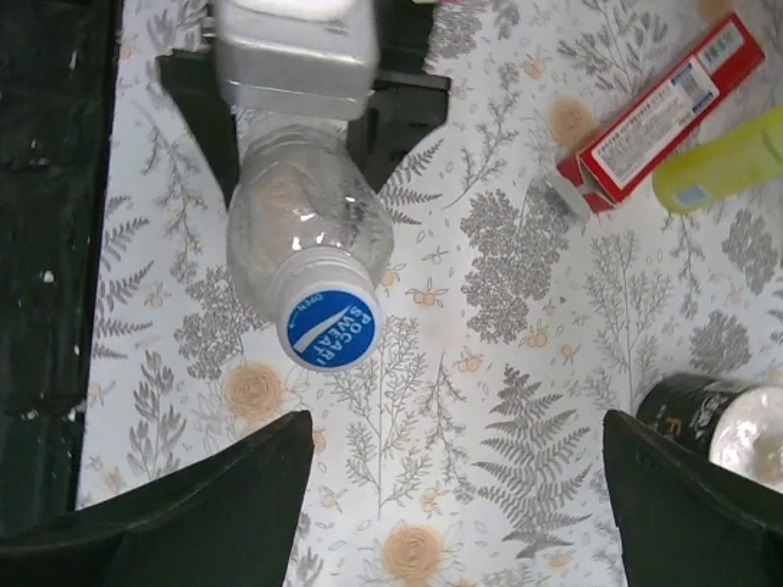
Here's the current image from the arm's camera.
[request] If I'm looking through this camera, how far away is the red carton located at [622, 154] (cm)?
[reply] 42.8 cm
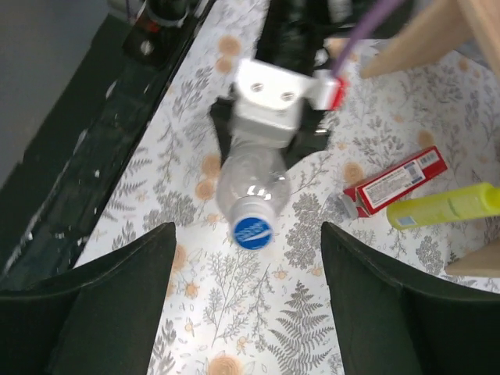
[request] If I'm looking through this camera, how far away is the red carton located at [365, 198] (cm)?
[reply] 47.5 cm
